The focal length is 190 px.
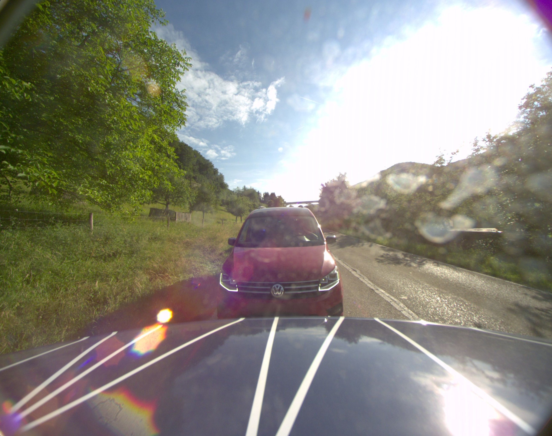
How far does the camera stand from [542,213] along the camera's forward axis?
5706 mm

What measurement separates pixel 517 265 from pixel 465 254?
1.32 metres

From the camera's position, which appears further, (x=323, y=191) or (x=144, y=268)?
(x=323, y=191)

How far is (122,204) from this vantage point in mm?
7329

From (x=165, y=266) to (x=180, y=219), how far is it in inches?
448

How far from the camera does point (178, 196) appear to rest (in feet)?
55.1

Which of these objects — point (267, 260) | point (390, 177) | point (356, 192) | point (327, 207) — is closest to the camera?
point (267, 260)

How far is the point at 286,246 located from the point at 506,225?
25.0ft

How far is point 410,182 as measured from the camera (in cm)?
1862

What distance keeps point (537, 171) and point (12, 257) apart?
40.5 ft

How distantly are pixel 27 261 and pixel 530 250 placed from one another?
12.5 metres

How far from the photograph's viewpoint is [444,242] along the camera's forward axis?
10273 mm

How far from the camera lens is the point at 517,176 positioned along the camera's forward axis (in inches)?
205

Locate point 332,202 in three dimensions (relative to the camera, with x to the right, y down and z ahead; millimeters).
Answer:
(8776, -2753, 30583)

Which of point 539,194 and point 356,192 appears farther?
point 356,192

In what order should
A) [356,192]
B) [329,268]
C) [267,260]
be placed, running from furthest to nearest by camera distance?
[356,192]
[267,260]
[329,268]

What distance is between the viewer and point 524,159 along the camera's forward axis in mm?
5068

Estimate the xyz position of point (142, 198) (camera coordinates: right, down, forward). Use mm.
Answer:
(-5684, -932, 8169)

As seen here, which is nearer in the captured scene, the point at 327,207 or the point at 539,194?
the point at 539,194

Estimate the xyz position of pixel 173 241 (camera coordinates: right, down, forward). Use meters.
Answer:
(-4.47, 0.92, 8.39)

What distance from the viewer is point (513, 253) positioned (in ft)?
19.8

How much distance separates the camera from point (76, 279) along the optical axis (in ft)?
14.1

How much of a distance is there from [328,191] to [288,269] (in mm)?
30133
